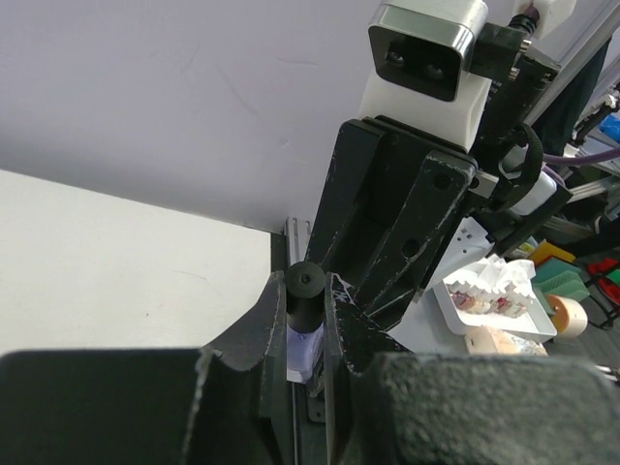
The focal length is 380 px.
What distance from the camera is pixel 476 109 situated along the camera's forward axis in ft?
0.575

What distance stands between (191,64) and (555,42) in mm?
548

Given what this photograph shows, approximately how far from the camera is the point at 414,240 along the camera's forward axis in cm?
17.8

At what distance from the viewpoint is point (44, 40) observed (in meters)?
0.521

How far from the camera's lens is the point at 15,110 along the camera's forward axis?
0.583 m

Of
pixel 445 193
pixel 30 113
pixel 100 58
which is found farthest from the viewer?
pixel 30 113

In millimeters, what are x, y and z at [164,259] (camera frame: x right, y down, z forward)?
(-235, 33, 601)

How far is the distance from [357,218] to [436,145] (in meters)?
0.052

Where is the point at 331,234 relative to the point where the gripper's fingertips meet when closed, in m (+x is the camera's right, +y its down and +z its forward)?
(0.011, -0.019, 0.042)

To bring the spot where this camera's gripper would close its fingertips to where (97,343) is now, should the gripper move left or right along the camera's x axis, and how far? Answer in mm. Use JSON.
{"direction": "left", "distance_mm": 271}

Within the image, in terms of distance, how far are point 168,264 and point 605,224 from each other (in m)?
2.899

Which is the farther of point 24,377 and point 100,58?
point 100,58

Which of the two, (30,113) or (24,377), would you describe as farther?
(30,113)

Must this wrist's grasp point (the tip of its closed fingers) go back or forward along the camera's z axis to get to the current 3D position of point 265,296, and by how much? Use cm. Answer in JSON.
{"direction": "back", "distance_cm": 3.2}

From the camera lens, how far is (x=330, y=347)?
0.270ft

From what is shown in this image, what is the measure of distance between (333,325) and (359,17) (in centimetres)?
54.9

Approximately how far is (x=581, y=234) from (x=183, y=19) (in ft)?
9.379

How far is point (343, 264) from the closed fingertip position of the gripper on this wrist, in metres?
0.062

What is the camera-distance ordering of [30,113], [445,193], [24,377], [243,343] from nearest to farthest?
1. [24,377]
2. [243,343]
3. [445,193]
4. [30,113]

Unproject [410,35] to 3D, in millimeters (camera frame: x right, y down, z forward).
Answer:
(38, -80, 148)

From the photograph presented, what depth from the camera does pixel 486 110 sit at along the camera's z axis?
22.8 cm

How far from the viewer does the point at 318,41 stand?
0.547 meters

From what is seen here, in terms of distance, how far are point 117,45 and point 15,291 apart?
1.181 feet

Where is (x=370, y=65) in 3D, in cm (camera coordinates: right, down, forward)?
(8.9, -26.4, 57.7)

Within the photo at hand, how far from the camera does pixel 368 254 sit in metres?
0.210

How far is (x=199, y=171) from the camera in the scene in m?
0.686

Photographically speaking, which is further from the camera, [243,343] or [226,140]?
[226,140]
